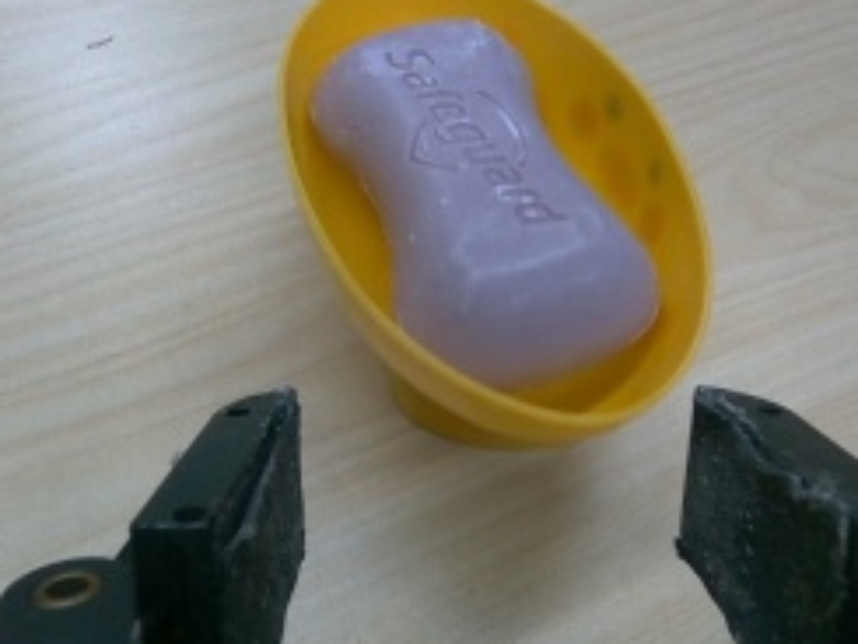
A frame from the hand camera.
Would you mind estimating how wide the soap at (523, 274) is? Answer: I'd say 3.9cm.
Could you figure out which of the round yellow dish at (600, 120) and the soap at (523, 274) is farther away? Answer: the round yellow dish
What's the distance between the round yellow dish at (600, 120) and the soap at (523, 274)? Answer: I'd say 5.5cm.
